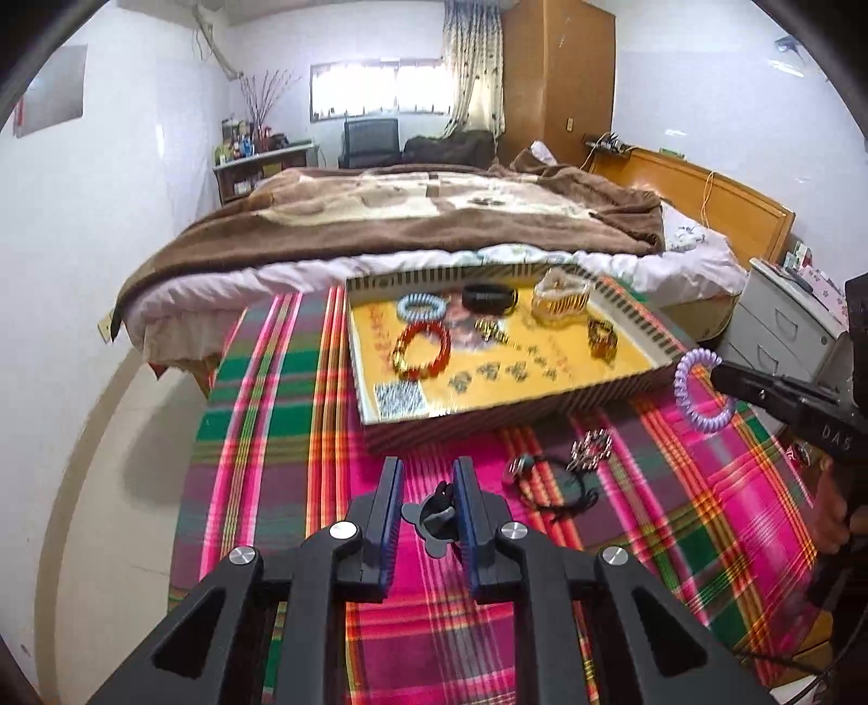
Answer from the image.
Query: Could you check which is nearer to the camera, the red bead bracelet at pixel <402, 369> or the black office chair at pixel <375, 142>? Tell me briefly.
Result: The red bead bracelet, by the look of it.
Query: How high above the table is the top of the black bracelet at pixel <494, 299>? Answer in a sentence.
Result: Its top is 2.0 centimetres up.
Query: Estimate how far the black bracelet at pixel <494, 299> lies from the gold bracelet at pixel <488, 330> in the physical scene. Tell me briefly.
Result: Looks like 4.7 centimetres.
